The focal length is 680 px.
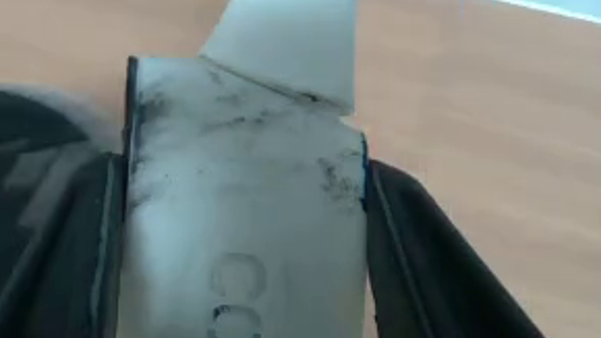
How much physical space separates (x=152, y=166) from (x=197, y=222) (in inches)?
0.56

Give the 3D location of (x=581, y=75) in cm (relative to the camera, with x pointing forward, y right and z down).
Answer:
(64.7, 24.3, -8.2)

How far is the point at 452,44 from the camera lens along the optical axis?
0.637 metres

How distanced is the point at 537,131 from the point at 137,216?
1.746 feet

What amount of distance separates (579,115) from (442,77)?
11.9 centimetres

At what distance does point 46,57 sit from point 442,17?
1.190 ft

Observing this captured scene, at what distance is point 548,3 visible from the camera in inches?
24.78

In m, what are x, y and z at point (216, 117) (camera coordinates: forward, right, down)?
(0.134, -0.017, -0.010)

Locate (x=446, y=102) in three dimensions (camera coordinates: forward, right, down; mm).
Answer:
(608, 121, -56)

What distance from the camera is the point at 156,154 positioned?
0.130 meters

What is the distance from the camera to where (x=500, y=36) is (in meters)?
0.649

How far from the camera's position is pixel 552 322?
0.492 m

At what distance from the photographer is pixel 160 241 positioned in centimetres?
12.5

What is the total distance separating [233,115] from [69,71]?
1.662 ft

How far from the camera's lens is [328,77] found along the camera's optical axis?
14.1 centimetres

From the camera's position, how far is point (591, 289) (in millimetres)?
515

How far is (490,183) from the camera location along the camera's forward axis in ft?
1.854
